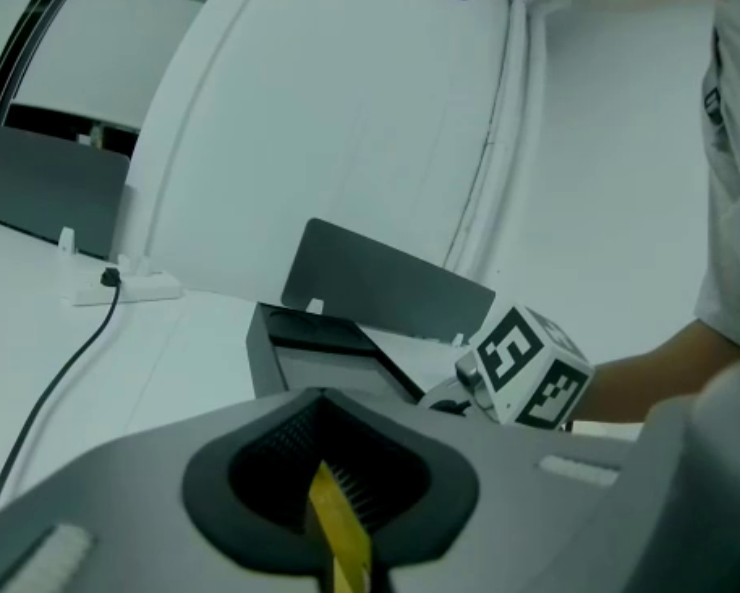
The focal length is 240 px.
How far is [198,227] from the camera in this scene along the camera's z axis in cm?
51.6

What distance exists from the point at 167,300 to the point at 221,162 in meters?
0.375

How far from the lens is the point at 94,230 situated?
0.318m

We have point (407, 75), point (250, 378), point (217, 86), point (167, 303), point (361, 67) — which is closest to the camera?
point (250, 378)

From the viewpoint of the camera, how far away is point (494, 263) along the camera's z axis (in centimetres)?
99.2

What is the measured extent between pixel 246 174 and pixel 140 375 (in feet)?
1.755

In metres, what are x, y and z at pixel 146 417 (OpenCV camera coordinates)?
(-0.216, 0.133, 0.174)

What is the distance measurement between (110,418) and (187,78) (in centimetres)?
71.7

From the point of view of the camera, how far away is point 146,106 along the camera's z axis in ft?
1.373

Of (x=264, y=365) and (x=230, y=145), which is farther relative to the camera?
(x=230, y=145)

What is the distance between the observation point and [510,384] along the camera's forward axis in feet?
0.556

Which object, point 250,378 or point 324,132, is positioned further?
point 324,132

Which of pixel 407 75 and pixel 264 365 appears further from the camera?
pixel 407 75

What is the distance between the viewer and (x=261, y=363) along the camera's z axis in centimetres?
29.1

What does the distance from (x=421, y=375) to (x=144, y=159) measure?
0.849 meters

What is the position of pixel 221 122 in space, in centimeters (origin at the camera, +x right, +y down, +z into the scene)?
(-36.4, -44.4, 45.1)

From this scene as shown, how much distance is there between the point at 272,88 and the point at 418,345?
87.1 cm

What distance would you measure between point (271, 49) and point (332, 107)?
9.71 inches

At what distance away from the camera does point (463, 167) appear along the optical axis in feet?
2.853

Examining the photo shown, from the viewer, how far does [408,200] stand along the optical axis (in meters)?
0.796

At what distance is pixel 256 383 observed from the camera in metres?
0.293

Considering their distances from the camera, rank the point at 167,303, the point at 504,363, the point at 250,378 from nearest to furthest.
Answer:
the point at 504,363 < the point at 250,378 < the point at 167,303

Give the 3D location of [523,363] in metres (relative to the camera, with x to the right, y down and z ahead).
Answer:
(0.110, 0.049, 0.167)
